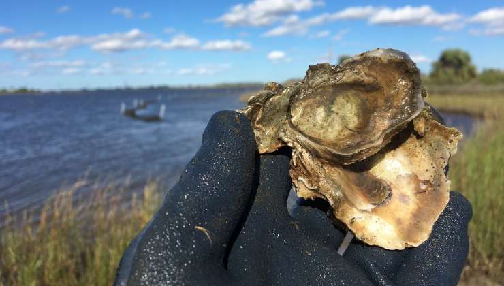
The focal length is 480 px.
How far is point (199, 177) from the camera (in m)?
0.181
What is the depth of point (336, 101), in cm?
21.0
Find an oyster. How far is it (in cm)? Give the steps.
Position in the image: (362, 145)
Opposite edges: (268, 84), (438, 214)
Span in pixels = √((438 - 268)² + (214 - 84)²) = 214 px
Actual span ≈ 9.5 cm
Depth = focal length × actual span / span in pixels = 480 × 9.5 / 214 = 21.3 cm
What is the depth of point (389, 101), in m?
0.214
